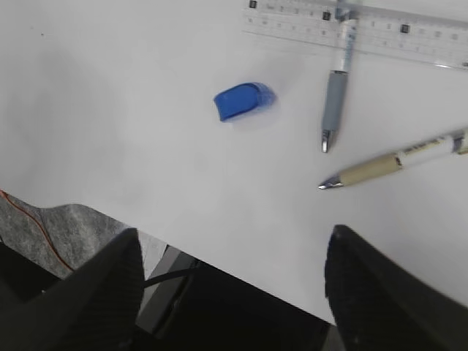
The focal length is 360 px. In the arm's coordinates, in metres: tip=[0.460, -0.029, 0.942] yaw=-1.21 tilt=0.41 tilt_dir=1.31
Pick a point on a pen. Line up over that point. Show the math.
Pen: pixel (454, 142)
Where the gripper would land: (297, 157)
Error right in the picture ≈ 0.098 m
Error up in the picture ≈ 0.017 m
Picture right, in the arm's axes = (cos(yaw), sin(yaw)) = (cos(-1.21), sin(-1.21)) = (0.353, -0.936)
Picture up, in the arm's axes = (-sin(yaw), cos(yaw)) = (0.936, 0.353)
Move = error right × picture right + error up × picture up = 0.098 × (0.353, -0.936) + 0.017 × (0.936, 0.353) = (0.051, -0.086) m
Goal = tip + move = (0.460, -0.029) + (0.051, -0.086) = (0.511, -0.115) m
Distance to move = √(0.051² + (-0.086)²) = 0.100 m
Lined up to begin with (within 0.02 m)? 0.100 ≥ 0.02, so no
